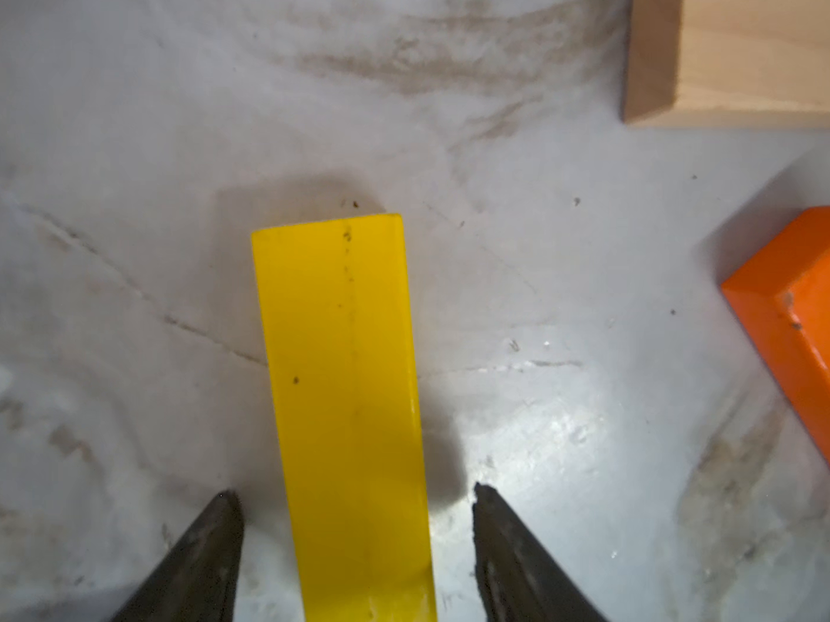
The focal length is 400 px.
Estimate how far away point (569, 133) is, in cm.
9.3
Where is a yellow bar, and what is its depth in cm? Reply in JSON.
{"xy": [340, 374], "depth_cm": 7.5}
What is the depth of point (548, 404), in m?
0.10
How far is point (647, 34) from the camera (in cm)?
8.6
